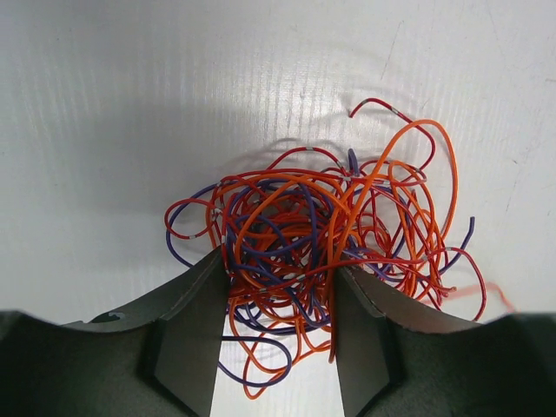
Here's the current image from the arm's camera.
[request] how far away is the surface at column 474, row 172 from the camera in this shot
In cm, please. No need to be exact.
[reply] 17 centimeters
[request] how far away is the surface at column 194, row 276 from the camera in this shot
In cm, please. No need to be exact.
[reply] 10 centimeters
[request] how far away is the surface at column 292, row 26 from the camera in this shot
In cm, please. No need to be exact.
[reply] 13 centimeters
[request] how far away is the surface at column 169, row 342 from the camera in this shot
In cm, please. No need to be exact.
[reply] 7 centimeters
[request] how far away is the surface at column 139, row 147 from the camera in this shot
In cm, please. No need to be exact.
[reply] 14 centimeters
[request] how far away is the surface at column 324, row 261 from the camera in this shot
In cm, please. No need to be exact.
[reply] 13 centimeters
